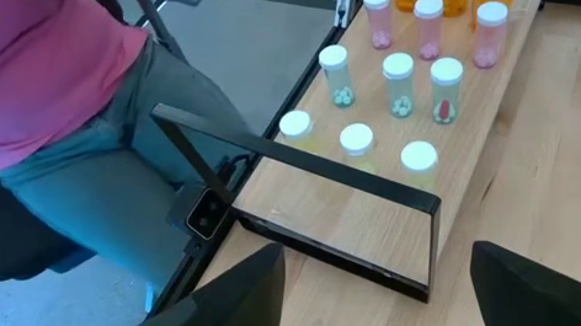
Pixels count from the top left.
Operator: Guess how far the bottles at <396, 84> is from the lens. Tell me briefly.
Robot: Roughly 359 mm from the viewpoint.
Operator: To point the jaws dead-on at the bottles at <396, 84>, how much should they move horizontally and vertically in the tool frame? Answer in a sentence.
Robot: Jog 32 mm right and 22 mm up.
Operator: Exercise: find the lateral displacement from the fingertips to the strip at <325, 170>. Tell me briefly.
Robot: Should be 24 mm left.
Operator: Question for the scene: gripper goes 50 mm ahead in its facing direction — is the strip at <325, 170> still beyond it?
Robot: Yep.
